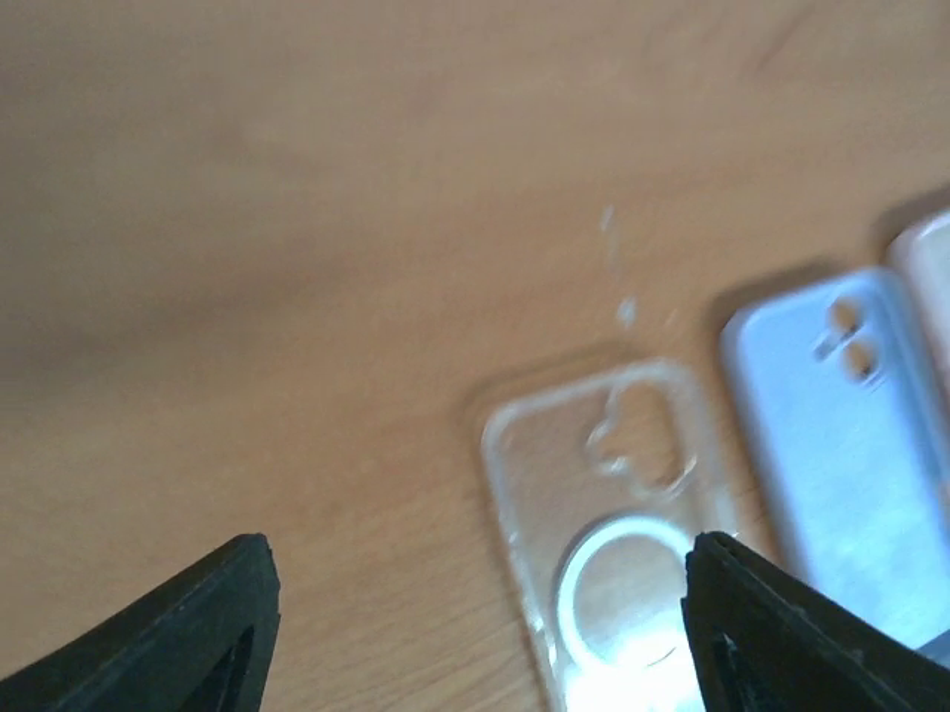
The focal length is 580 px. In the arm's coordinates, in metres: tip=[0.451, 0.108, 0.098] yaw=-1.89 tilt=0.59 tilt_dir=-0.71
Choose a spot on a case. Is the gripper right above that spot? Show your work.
Case: pixel (598, 533)
Going straight down, the gripper lands at: (407, 499)
Offset right in the image ~ 0.065 m
Offset up in the image ~ -0.013 m
Image right, in the arm's axes = (cos(yaw), sin(yaw)) = (cos(-1.89), sin(-1.89)) = (-0.314, -0.949)
Image up, in the arm's axes = (-sin(yaw), cos(yaw)) = (0.949, -0.314)
Move = offset right * image right + offset up * image up = 0.065 * (-0.314, -0.949) + (-0.013) * (0.949, -0.314) = (-0.033, -0.058) m
Target = tip + move = (0.451, 0.108) + (-0.033, -0.058) = (0.418, 0.050) m
Length of the move = sqrt((-0.033)**2 + (-0.058)**2) = 0.067 m
Lined up (within 0.02 m)? 0.067 >= 0.02, so no
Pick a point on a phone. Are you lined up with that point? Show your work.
Phone: pixel (833, 377)
Going straight down, the gripper lands at: (407, 499)
Offset right in the image ~ 0.163 m
Offset up in the image ~ 0.041 m
Image right, in the arm's axes = (cos(yaw), sin(yaw)) = (cos(-1.89), sin(-1.89)) = (-0.314, -0.949)
Image up, in the arm's axes = (-sin(yaw), cos(yaw)) = (0.949, -0.314)
Move = offset right * image right + offset up * image up = 0.163 * (-0.314, -0.949) + 0.041 * (0.949, -0.314) = (-0.012, -0.168) m
Target = tip + move = (0.451, 0.108) + (-0.012, -0.168) = (0.439, -0.060) m
Length of the move = sqrt((-0.012)**2 + (-0.168)**2) = 0.168 m
Lined up (within 0.02 m)? 0.168 >= 0.02, so no
